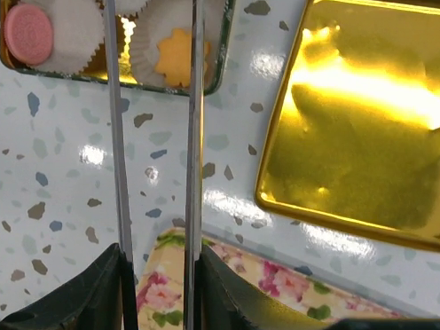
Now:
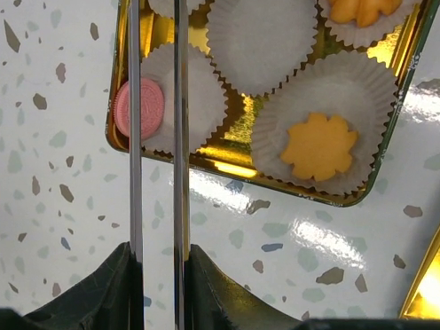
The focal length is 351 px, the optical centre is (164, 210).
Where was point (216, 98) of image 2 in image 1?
[96, 19]
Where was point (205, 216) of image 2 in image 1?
[101, 135]
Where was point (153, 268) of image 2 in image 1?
[60, 192]
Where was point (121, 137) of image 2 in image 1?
[15, 60]
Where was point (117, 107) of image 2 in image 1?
[7, 30]
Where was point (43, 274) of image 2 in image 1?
out of view
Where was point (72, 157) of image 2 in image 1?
out of view
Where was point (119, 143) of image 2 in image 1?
[13, 64]
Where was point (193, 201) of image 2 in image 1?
[89, 123]
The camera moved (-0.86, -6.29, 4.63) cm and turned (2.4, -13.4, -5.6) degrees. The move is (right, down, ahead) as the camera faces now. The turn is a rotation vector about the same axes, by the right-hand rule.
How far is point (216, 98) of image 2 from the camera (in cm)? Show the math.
Same point in image 1: (96, 19)
Lens distortion: small
Corrected for the turn = (96, 19) rotated by (-2.4, 13.4, 5.6) degrees = (197, 38)
Shift in y = 38 − 98 = -60 px
Pixels from centre = 38 − 210 = -172 px
Depth = (focal length × move down − pixels from centre × move ahead) / shift = (351 × (-6.29) − (-172) × 4.63) / (-60) = (-2207.79 − (-796.36)) / (-60) = -1411.43 / (-60) = 23.5 cm
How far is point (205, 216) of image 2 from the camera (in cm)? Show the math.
Same point in image 1: (101, 135)
Lens distortion: small
Corrected for the turn = (101, 135) rotated by (-2.4, 13.4, 5.6) degrees = (191, 149)
Shift in y = 149 − 216 = -67 px
Pixels from centre = 149 − 210 = -61 px
Depth = (focal length × move down − pixels from centre × move ahead) / shift = (351 × (-6.29) − (-61) × 4.63) / (-67) = (-2207.79 − (-282.43)) / (-67) = -1925.36 / (-67) = 28.7 cm
